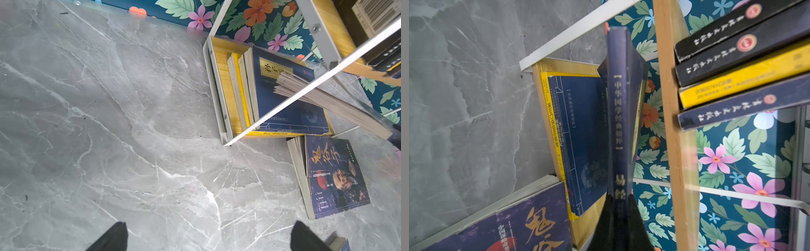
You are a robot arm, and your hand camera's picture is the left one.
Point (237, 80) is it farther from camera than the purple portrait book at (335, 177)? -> no
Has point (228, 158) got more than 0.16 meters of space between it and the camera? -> yes
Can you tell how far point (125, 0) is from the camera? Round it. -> about 36 centimeters
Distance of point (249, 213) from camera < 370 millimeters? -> yes
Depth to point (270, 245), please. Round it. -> about 28 centimeters
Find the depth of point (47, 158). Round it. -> about 22 centimeters
